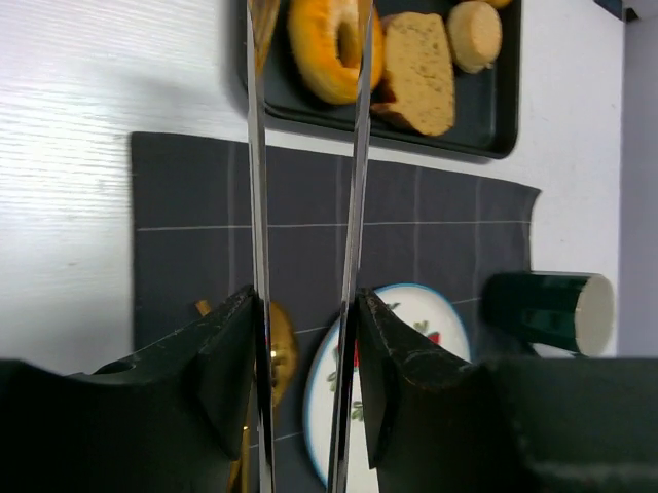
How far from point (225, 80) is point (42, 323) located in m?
0.201

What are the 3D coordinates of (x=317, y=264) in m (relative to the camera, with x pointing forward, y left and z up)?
(0.342, 0.003, -0.012)

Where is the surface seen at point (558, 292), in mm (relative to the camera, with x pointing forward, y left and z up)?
(395, -234, -41)

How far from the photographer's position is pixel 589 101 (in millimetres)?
603

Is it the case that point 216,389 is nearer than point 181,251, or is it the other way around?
point 216,389

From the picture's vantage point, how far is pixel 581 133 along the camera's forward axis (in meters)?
0.592

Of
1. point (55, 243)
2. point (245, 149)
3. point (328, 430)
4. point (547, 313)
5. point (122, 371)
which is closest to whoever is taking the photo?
point (122, 371)

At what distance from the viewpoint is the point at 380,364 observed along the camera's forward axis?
0.256 ft

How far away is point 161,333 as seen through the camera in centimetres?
27.5

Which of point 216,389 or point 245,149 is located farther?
point 245,149

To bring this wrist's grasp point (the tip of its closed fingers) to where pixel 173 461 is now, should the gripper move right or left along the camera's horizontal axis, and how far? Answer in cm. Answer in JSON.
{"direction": "left", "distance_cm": 1.9}

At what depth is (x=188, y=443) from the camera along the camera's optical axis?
6.9cm

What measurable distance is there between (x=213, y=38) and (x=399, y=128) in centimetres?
18.4

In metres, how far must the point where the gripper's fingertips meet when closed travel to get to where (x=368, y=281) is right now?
0.230

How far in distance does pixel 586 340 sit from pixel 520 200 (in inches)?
7.48

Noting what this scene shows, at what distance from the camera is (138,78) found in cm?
26.2

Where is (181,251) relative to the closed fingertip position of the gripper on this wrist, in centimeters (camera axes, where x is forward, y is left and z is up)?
(13.1, 9.2, 1.6)

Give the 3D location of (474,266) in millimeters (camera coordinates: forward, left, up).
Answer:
(458, -174, -18)

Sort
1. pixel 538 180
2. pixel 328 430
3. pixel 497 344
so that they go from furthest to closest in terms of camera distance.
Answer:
pixel 538 180
pixel 497 344
pixel 328 430

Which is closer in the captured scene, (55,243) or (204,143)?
(55,243)

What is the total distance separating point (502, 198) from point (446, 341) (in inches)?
7.43

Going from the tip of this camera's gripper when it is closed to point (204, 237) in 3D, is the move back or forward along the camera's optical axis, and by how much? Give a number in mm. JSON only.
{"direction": "forward", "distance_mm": 139}

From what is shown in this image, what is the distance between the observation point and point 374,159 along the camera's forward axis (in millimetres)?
373

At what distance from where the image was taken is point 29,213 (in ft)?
0.766

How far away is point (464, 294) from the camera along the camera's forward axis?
1.475ft

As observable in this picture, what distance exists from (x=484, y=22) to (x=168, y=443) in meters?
0.462

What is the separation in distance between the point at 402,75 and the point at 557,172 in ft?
1.070
